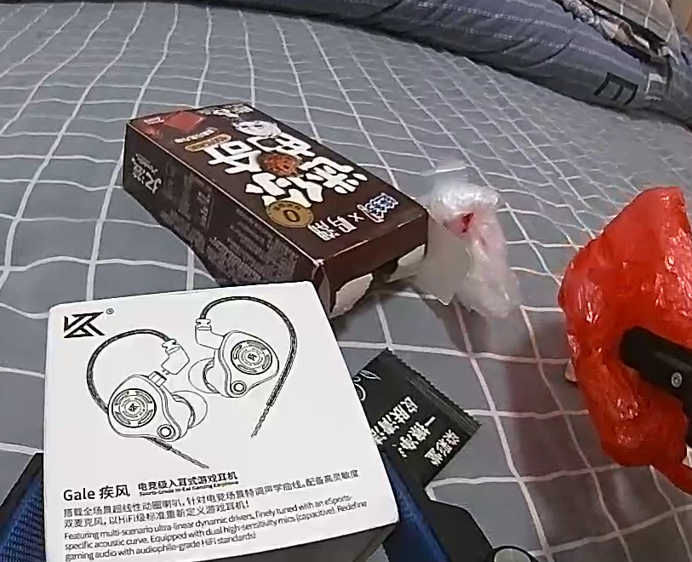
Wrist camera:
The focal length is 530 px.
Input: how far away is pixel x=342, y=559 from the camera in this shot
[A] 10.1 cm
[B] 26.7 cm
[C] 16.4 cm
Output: A
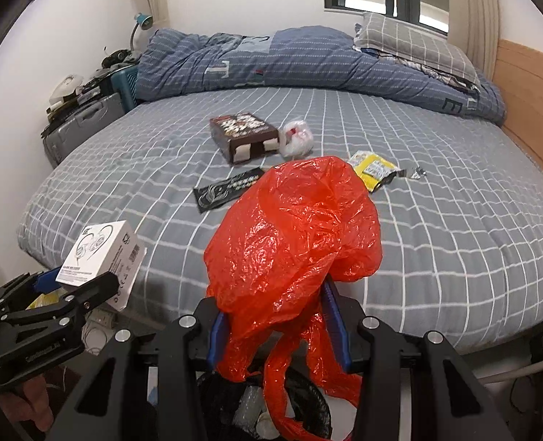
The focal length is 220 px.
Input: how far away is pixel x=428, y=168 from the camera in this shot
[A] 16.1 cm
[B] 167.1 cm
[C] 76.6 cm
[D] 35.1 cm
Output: D
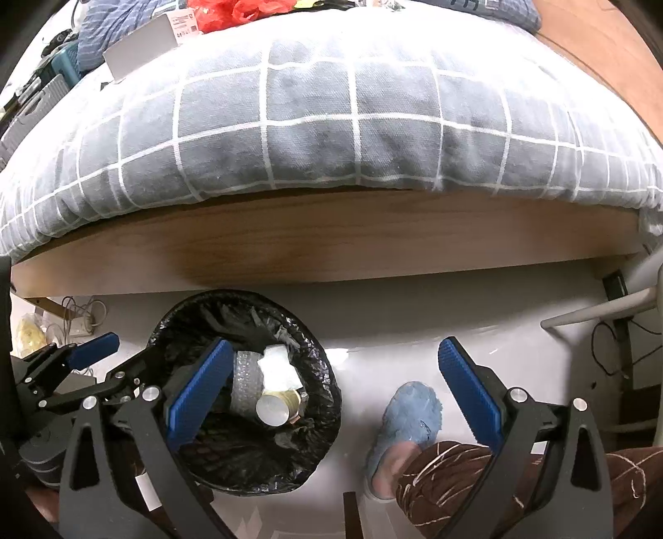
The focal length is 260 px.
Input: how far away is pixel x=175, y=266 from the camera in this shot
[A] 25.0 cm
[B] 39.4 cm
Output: A
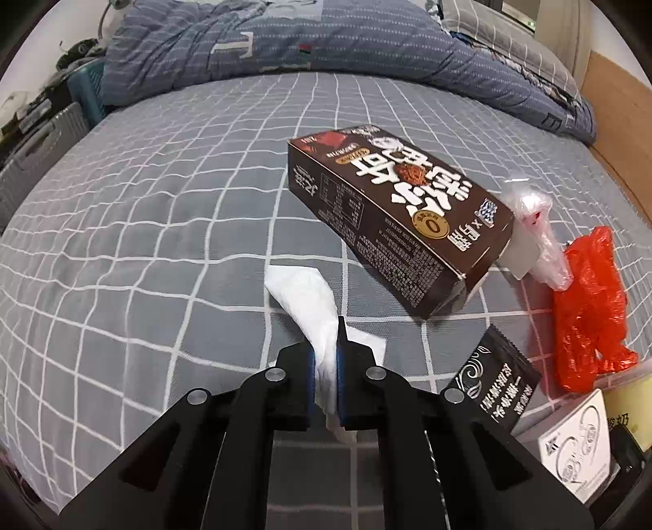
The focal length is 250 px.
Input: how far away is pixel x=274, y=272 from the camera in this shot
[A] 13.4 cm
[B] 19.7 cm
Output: A
